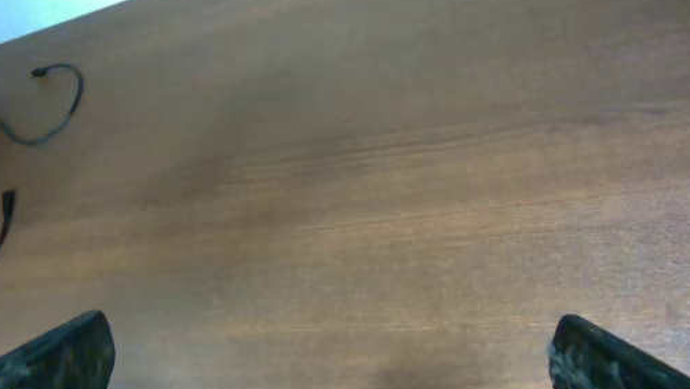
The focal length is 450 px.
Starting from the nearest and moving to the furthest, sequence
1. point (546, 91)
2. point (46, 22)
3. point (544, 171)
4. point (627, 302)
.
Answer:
point (627, 302) → point (544, 171) → point (546, 91) → point (46, 22)

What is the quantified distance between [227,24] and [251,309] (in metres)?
0.433

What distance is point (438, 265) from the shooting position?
0.429 meters

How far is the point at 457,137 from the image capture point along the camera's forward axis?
0.474 m

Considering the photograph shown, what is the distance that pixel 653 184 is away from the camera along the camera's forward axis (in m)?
0.399

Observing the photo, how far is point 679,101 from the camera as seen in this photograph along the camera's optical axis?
1.375 ft

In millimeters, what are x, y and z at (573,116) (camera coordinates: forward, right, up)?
(444, 225, 77)

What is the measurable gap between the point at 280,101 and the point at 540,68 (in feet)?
1.008

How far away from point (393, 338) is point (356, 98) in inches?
10.88

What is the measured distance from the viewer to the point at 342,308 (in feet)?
1.449

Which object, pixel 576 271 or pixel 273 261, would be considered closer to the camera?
pixel 576 271

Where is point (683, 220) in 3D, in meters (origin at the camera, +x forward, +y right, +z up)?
(0.381, 0.284, -0.021)

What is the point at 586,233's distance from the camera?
1.314 feet

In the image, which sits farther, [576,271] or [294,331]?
[294,331]

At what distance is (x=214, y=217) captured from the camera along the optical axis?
20.94 inches

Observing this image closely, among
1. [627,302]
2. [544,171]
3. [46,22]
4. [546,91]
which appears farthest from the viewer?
[46,22]

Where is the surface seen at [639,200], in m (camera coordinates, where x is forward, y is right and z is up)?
(0.397, 0.258, -0.005)

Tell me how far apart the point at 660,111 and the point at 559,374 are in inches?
16.76

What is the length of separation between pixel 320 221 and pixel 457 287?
0.159 m

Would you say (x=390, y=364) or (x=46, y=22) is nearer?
(x=390, y=364)

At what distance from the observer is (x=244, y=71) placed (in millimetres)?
614

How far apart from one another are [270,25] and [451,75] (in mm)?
282

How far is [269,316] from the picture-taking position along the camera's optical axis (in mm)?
462
